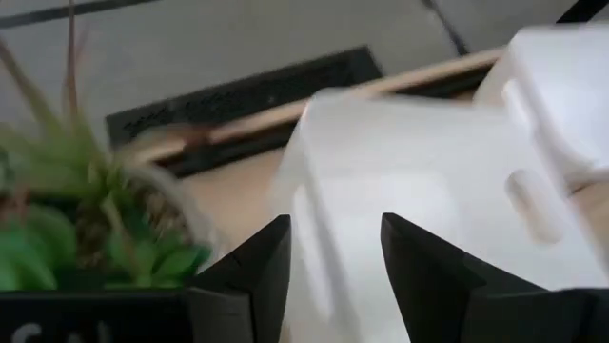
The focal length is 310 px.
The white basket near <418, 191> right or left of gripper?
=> right
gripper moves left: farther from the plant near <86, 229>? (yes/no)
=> no
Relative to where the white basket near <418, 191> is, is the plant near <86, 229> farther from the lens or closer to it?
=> closer
